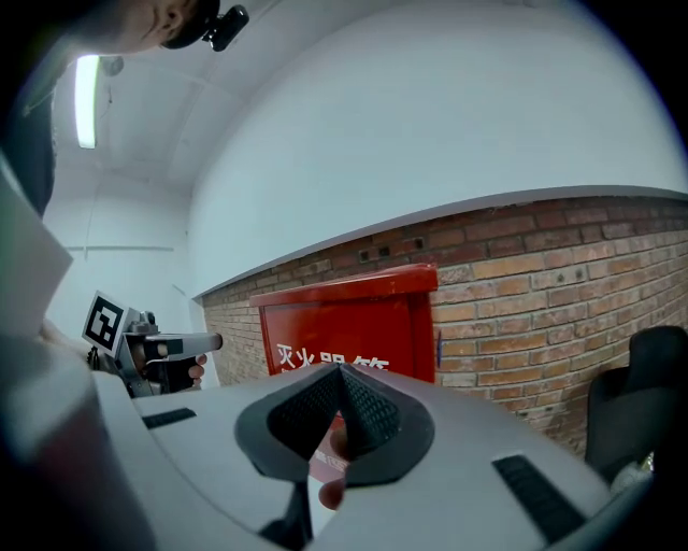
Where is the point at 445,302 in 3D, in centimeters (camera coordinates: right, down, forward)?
(31.9, 8.2, 46.1)

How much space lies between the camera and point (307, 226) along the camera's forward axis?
1.870 feet

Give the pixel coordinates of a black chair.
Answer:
(656, 386)

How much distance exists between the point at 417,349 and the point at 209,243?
5.541 ft

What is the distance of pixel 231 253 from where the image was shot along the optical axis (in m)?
0.916

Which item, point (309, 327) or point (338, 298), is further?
point (309, 327)

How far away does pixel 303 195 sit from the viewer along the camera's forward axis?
58.2 cm

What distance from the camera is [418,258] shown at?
0.499m

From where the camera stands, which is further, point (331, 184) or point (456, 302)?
point (331, 184)

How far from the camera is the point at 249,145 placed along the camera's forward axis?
0.859 meters

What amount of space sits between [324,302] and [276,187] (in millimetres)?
706

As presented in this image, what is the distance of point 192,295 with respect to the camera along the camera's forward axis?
5.302 feet

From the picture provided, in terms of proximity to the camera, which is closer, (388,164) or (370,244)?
(388,164)

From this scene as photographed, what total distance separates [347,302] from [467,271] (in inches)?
17.26

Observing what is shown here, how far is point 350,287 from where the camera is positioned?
0.606ft

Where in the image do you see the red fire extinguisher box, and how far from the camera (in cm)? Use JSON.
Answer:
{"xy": [361, 324], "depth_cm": 18.3}

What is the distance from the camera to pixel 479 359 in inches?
15.69

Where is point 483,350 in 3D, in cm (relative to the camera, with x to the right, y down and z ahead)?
(43.9, 23.2, 39.5)

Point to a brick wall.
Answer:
(536, 284)

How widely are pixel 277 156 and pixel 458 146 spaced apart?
2.569 ft
